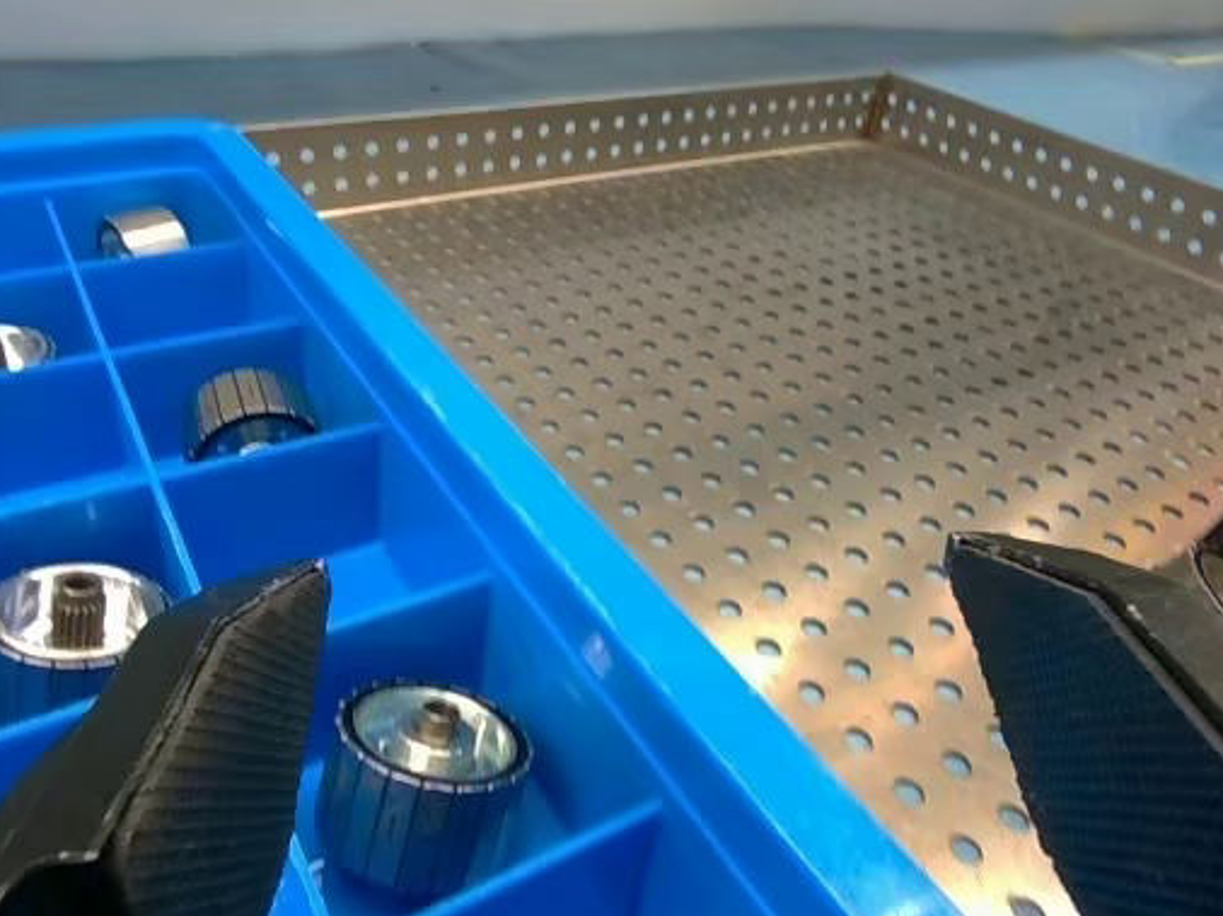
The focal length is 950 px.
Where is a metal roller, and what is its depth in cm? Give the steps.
Location: (426, 774)
Edge pixels: (395, 892), (446, 688)
Apparent size = sqrt((446 - 395)^2 + (892 - 688)^2) = 210 px
Real size: about 3.8 cm
Depth = focal length * real size / apparent size = 950 * 3.8 / 210 = 17.2 cm
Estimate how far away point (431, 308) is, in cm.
37.8
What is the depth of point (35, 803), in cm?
6.3
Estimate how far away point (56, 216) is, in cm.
32.1
